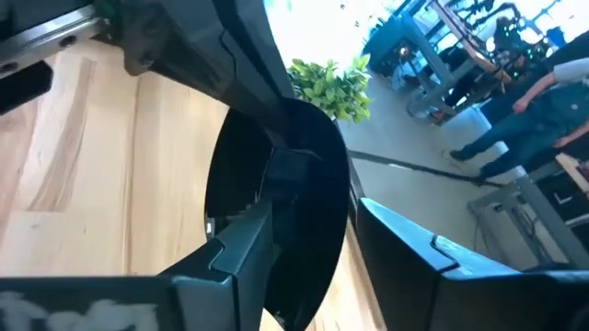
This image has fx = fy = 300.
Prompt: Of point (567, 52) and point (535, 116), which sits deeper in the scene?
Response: point (567, 52)

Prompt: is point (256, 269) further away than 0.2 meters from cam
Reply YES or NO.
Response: NO

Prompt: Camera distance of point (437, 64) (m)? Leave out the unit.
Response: 3.12

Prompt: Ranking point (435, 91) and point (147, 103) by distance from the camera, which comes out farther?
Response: point (435, 91)

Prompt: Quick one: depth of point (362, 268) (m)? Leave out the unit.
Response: 0.48

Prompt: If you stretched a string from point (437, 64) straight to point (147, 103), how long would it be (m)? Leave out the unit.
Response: 3.33

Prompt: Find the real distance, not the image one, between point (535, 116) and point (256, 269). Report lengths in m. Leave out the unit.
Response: 3.38

